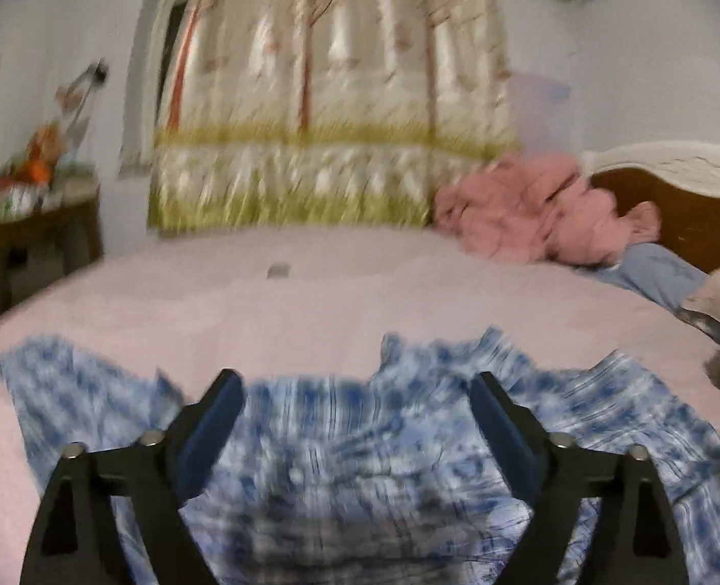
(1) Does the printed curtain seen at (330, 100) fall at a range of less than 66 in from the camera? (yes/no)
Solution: yes
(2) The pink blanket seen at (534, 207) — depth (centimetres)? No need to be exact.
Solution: ~90 cm
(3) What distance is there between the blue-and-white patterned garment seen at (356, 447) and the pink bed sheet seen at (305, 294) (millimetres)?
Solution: ~381 mm
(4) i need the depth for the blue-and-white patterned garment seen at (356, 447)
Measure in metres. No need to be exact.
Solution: ~0.25 m
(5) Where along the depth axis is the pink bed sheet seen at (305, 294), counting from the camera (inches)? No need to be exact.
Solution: ~23 in
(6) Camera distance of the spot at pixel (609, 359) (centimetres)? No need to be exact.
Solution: ~29 cm
